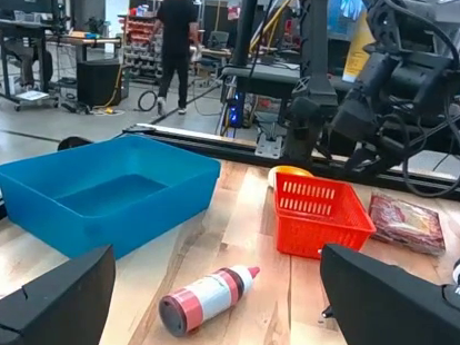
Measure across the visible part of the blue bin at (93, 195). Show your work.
Actual size ≈ 27.6 cm
Opposite edges: (13, 222), (218, 174)
Apparent size = √((218 - 13)² + (222 - 174)²) = 211 px
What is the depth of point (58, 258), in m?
0.395
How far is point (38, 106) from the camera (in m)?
4.424
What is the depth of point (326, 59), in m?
0.654
